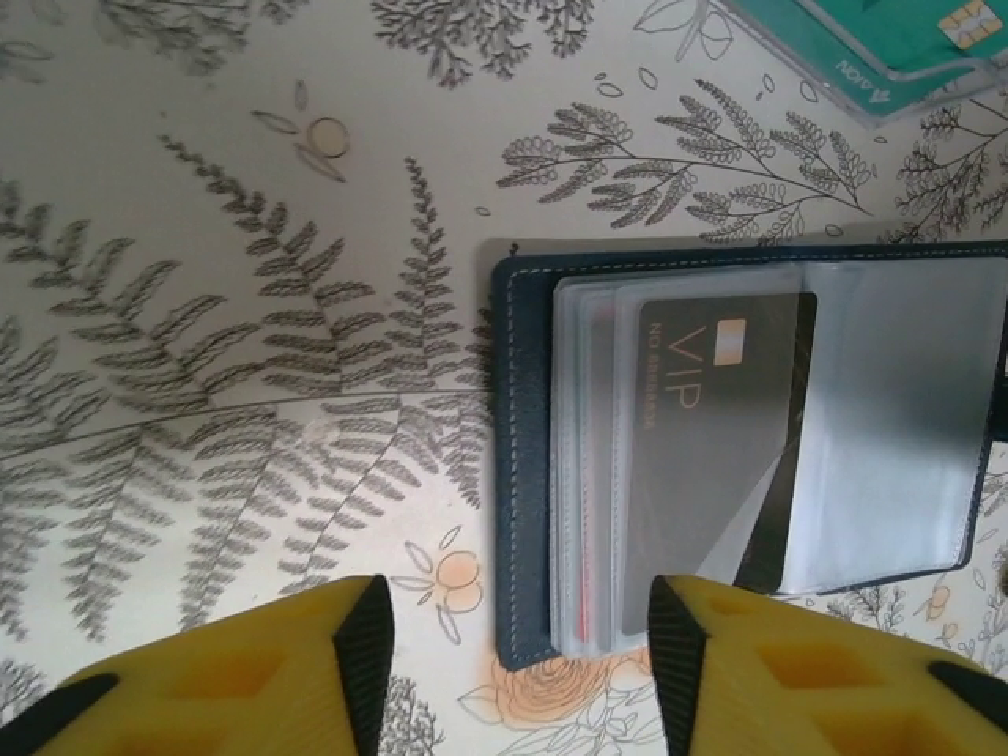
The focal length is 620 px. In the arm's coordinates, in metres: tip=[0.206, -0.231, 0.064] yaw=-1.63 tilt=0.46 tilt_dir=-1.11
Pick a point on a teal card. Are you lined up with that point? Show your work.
Teal card: pixel (859, 48)
Going straight down, the gripper lands at: (429, 484)
Error right in the picture ≈ 0.102 m
Error up in the picture ≈ 0.096 m
Picture right, in the arm's axes = (cos(yaw), sin(yaw)) = (cos(-1.63), sin(-1.63)) = (-0.059, -0.998)
Picture up, in the arm's axes = (-sin(yaw), cos(yaw)) = (0.998, -0.059)
Move = error right × picture right + error up × picture up = 0.102 × (-0.059, -0.998) + 0.096 × (0.998, -0.059) = (0.090, -0.107) m
New position = tip + move = (0.206, -0.231) + (0.090, -0.107) = (0.296, -0.338) m
Length of the move = √(0.090² + (-0.107)²) = 0.140 m
Lined up (within 0.02 m)? 0.140 ≥ 0.02, so no
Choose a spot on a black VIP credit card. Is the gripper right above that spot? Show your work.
Black VIP credit card: pixel (709, 449)
Going straight down, the gripper lands at: (429, 484)
Error right in the picture ≈ 0.068 m
Error up in the picture ≈ 0.003 m
Picture right, in the arm's axes = (cos(yaw), sin(yaw)) = (cos(-1.63), sin(-1.63)) = (-0.059, -0.998)
Picture up, in the arm's axes = (-sin(yaw), cos(yaw)) = (0.998, -0.059)
Move = error right × picture right + error up × picture up = 0.068 × (-0.059, -0.998) + 0.003 × (0.998, -0.059) = (-0.001, -0.068) m
New position = tip + move = (0.206, -0.231) + (-0.001, -0.068) = (0.205, -0.299) m
Length of the move = √((-0.001)² + (-0.068)²) = 0.068 m
Lined up (within 0.02 m)? 0.068 ≥ 0.02, so no
